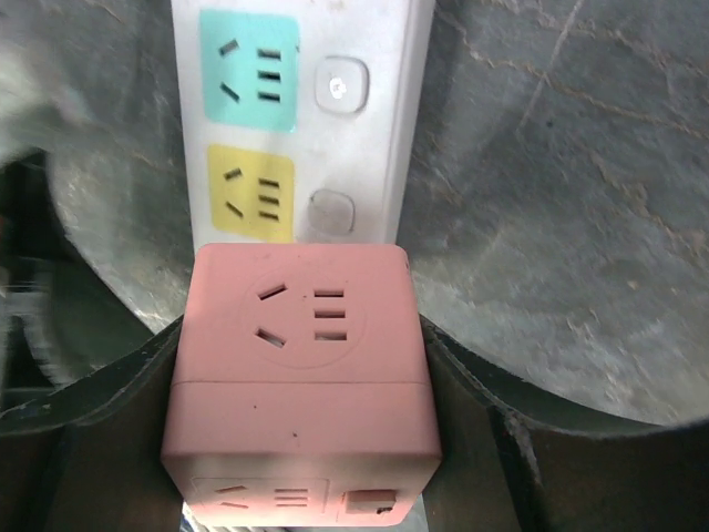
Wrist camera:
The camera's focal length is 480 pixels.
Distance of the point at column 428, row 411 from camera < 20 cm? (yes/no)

yes

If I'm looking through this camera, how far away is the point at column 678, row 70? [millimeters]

142

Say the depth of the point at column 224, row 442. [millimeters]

93

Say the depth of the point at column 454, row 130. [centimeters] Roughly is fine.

17

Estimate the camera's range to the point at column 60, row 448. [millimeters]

56

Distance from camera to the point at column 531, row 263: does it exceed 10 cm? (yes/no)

yes

